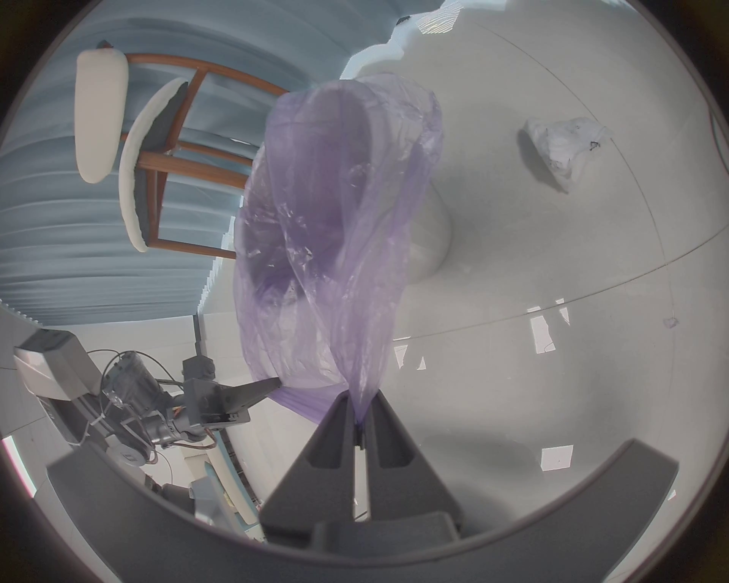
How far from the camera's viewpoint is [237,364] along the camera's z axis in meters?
1.158

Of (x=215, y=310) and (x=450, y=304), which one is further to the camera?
(x=215, y=310)

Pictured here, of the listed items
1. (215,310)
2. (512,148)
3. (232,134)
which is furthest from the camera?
(215,310)

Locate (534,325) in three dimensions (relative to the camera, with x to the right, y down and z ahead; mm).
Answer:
(239, 47, 219)

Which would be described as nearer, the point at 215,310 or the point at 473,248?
the point at 473,248

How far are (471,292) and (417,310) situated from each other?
97mm

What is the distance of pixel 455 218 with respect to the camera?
0.284 meters

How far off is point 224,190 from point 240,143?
0.242 metres

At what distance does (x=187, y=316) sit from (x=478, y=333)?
397.0cm

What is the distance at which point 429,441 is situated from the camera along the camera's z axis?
32.1 cm

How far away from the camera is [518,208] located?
223mm

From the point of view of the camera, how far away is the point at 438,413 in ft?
1.023

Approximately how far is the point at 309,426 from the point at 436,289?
0.640 meters

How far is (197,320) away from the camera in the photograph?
9.083ft

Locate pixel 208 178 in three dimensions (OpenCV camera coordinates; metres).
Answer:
(-0.262, -0.192, 0.249)

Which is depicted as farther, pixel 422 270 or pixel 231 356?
pixel 231 356

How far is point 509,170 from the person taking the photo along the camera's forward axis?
22.2cm

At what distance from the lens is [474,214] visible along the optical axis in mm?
265

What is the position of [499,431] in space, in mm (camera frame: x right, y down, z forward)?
(224, 230, 241)

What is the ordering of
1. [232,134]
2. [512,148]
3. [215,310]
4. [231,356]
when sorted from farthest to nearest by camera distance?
[215,310]
[231,356]
[232,134]
[512,148]

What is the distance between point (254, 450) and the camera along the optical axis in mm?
1244

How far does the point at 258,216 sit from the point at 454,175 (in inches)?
11.85

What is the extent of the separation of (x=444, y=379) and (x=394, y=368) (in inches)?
3.97
